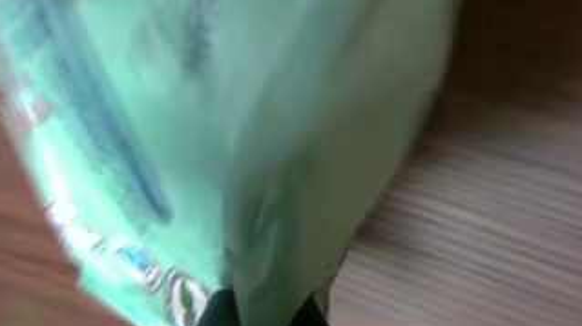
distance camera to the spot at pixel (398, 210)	11cm
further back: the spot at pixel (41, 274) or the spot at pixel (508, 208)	The spot at pixel (41, 274)
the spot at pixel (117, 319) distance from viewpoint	18cm
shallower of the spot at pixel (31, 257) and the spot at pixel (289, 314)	The spot at pixel (289, 314)
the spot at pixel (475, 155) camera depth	10cm
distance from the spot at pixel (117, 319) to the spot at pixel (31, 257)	3cm
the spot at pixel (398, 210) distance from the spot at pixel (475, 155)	2cm
